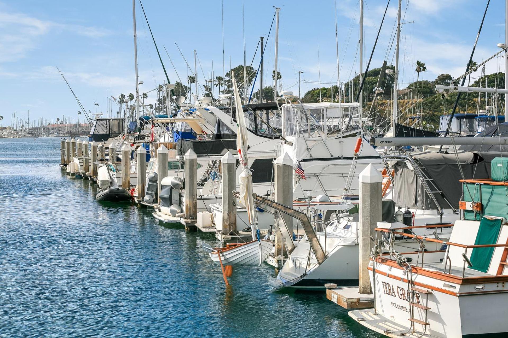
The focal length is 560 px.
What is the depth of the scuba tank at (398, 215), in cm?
1290.6
